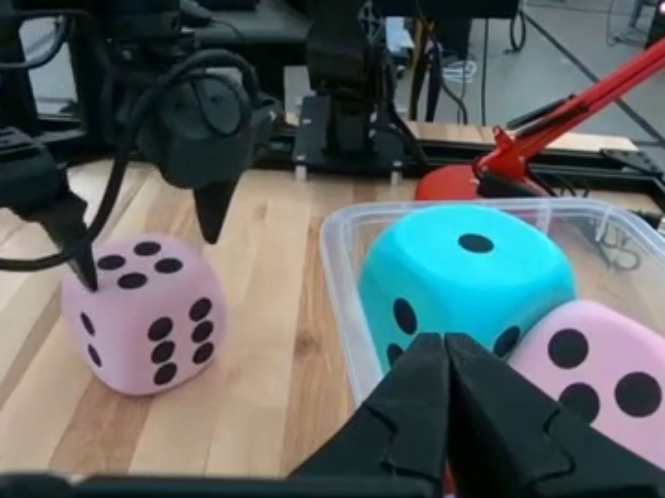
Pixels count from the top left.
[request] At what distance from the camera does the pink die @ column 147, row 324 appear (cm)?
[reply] It's roughly 35.6 cm from the lens.
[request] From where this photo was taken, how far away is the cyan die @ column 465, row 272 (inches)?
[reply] Estimated at 10.3 in.
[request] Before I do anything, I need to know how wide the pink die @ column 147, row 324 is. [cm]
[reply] Close to 9.2 cm.
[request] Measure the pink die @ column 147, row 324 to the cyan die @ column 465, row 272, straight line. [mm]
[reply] It's about 203 mm.
